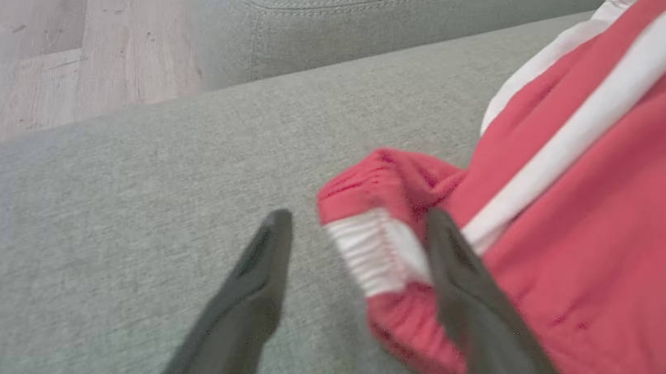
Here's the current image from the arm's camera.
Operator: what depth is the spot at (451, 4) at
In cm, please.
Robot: Depth: 36.4 cm.
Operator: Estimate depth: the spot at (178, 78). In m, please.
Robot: It's roughly 0.812 m from the lens.
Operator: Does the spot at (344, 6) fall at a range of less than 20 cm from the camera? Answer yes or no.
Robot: No
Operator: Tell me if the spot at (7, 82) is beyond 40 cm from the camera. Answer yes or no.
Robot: Yes
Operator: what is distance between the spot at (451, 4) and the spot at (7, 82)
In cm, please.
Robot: Approximately 88.7 cm.
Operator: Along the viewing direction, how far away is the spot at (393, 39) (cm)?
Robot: It's about 36.1 cm away.
